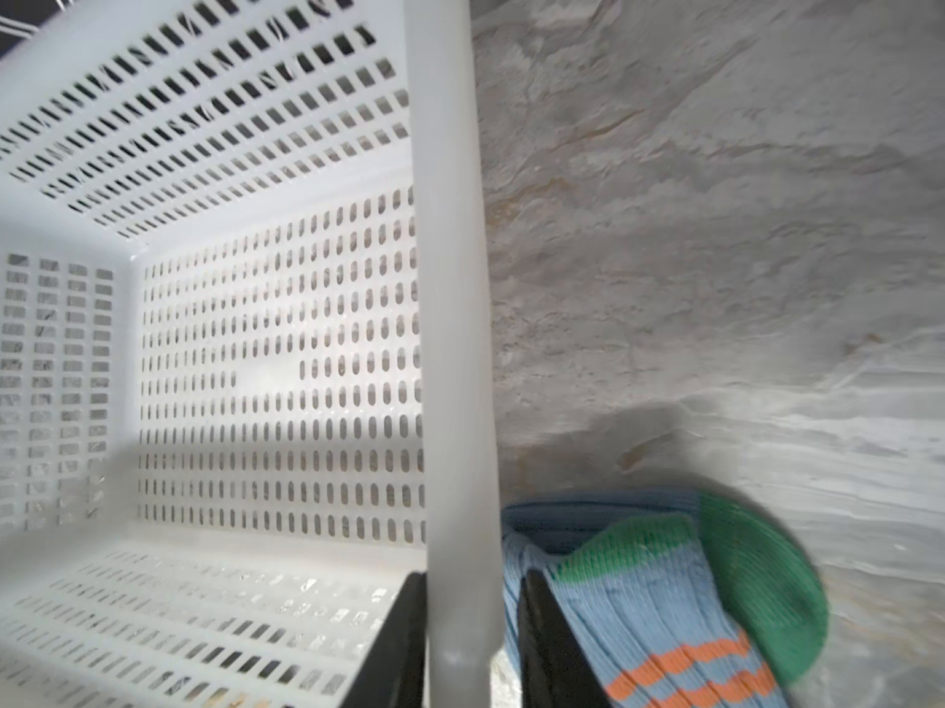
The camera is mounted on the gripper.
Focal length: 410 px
To have my jaws aim straight at the ribbed blue green-toed sock at (681, 670), which way in my camera view: up or down?
(a) down
(b) up
-> a
The ribbed blue green-toed sock at (681, 670): left or right of the hand?
(a) right
(b) left
-> a
How far ahead of the fingertips is the white perforated plastic basket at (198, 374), measured along the gripper's pointing direction?
(a) 8 cm
(b) 5 cm
(c) 17 cm
(d) 11 cm
-> c
The white perforated plastic basket is on the left or the right of the end effector?
(a) right
(b) left
-> b
Teleop check — nudging the hand 4 cm forward, would it still be short of the ribbed blue green-toed sock at (681, 670)?
(a) No
(b) Yes
-> a
